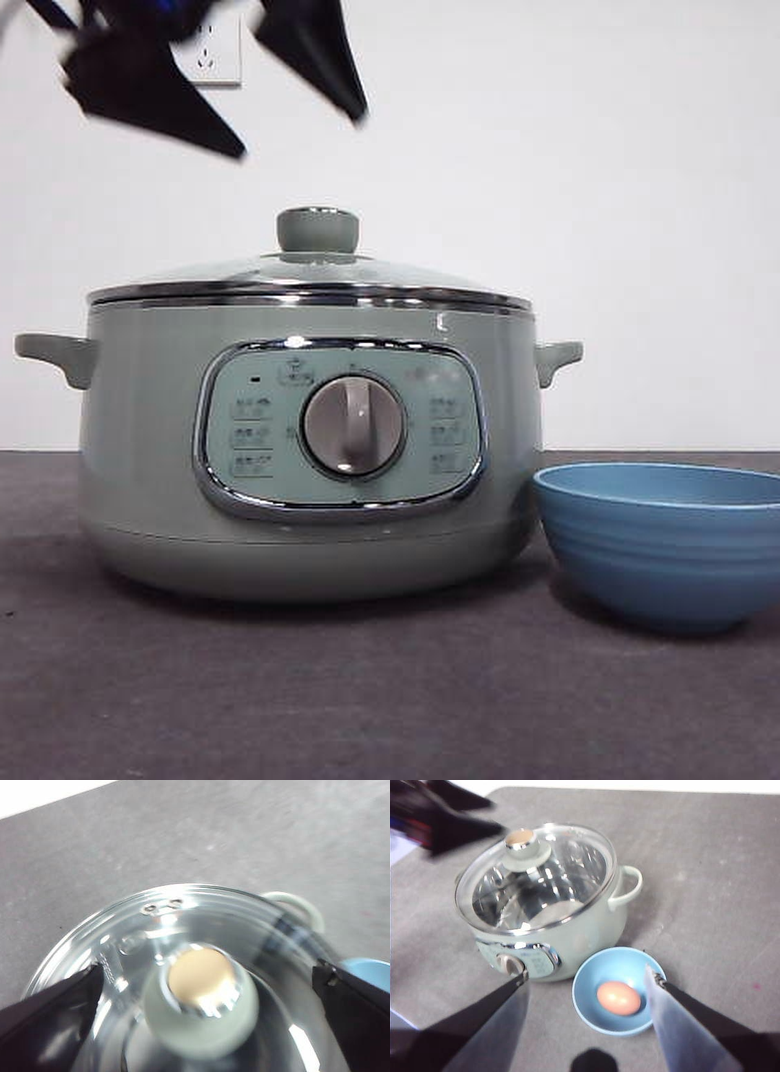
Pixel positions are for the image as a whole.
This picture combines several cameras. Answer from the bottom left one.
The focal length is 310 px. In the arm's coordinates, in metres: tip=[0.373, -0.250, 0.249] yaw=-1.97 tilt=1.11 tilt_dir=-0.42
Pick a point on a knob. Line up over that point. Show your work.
Knob: pixel (201, 1000)
Where the gripper would land: (206, 1028)
Gap right in the picture ≈ -0.004 m
Gap up in the picture ≈ 0.006 m
Picture right, in the arm's axes = (cos(yaw), sin(yaw)) = (cos(-1.97), sin(-1.97)) = (-0.389, -0.921)
Picture up, in the arm's axes = (-sin(yaw), cos(yaw)) = (0.921, -0.389)
Move = gap right × picture right + gap up × picture up = -0.004 × (-0.389, -0.921) + 0.006 × (0.921, -0.389) = (0.007, 0.001) m
Goal = tip + move = (0.373, -0.250) + (0.007, 0.001) = (0.380, -0.249) m
Length of the move = √(0.007² + 0.001²) = 0.007 m
Lined up already (within 0.02 m)? 0.007 < 0.02, so yes
